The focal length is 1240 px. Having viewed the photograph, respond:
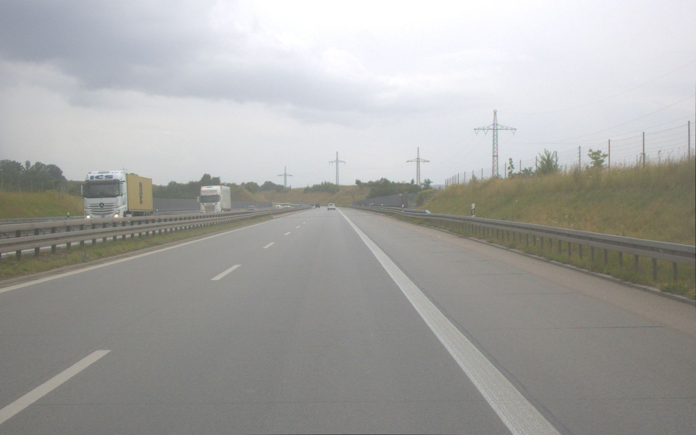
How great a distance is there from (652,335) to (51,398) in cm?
711

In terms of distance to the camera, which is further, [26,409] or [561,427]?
[26,409]

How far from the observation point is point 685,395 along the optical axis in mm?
9765

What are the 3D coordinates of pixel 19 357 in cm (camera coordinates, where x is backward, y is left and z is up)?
(-1237, 325, -142)

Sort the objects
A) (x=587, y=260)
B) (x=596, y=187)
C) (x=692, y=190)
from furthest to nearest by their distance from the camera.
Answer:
(x=596, y=187)
(x=692, y=190)
(x=587, y=260)

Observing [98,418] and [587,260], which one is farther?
[587,260]

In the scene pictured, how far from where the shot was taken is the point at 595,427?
8401 millimetres

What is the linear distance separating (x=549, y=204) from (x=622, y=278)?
24868 mm

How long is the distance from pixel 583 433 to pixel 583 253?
24.4 m

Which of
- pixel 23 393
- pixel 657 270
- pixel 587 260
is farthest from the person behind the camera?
pixel 587 260

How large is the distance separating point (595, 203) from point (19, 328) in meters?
28.6

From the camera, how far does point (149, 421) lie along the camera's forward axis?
8.67m

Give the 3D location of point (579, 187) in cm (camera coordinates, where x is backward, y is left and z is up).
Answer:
(-4826, -908, 98)

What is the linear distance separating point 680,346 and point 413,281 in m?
10.6

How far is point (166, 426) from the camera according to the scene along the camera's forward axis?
336 inches

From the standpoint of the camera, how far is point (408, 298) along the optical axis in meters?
19.4

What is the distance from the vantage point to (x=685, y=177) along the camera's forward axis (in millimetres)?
33349

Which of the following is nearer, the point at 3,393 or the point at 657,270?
the point at 3,393

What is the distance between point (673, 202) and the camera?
104 ft

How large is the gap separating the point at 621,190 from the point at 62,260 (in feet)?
59.4

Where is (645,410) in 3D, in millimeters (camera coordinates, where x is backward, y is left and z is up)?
(-9126, -2199, -1444)

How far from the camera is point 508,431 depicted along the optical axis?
27.4ft

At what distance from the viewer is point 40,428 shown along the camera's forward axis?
332 inches
